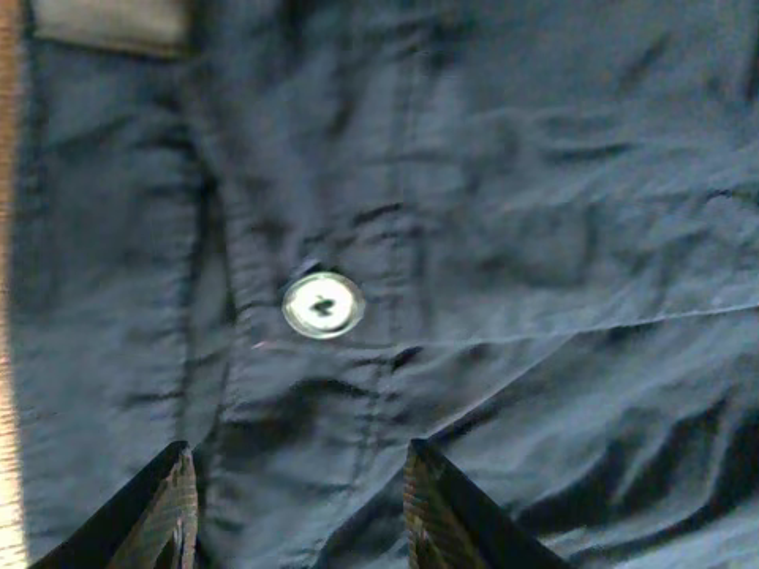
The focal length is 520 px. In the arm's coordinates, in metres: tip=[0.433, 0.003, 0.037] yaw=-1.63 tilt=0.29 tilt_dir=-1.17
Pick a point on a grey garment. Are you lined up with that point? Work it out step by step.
Grey garment: at (525, 158)
Spot straight below the gripper: (252, 346)
Error right in the picture ≈ 0.080 m
Error up in the picture ≈ 0.050 m
Picture right, in the arm's axes = (cos(yaw), sin(yaw)) = (cos(-1.63), sin(-1.63)) = (-0.059, -0.998)
Picture up, in the arm's axes = (-sin(yaw), cos(yaw)) = (0.998, -0.059)
Move = error right × picture right + error up × picture up = 0.080 × (-0.059, -0.998) + 0.050 × (0.998, -0.059) = (0.045, -0.083) m
Target = tip + move = (0.433, 0.003) + (0.045, -0.083) = (0.478, -0.080) m
Distance to move = √(0.045² + (-0.083)²) = 0.094 m
Lined up (within 0.02 m)? 0.094 ≥ 0.02, so no
